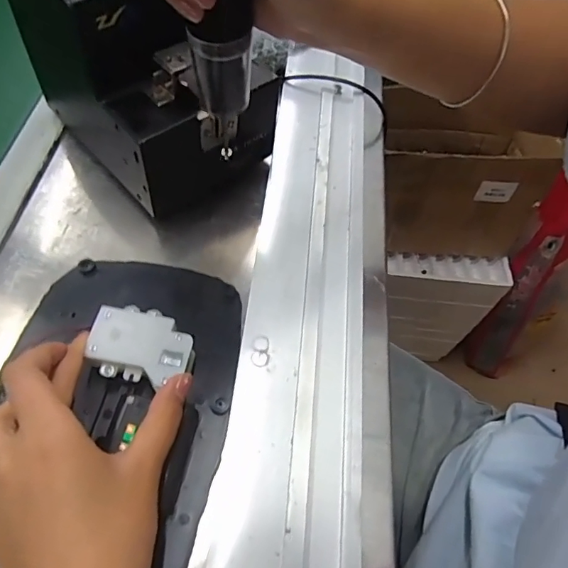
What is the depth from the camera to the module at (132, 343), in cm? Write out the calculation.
Edges: (89, 331), (193, 361)
Physical size across the view ≈ 6.7 cm
Size in the image = √((193 − 89)² + (361 − 331)²) = 108 px
Focal length ≈ 470 px
Depth = focal length × physical size ÷ size in the image = 470 × 6.7 ÷ 108 = 29.2 cm
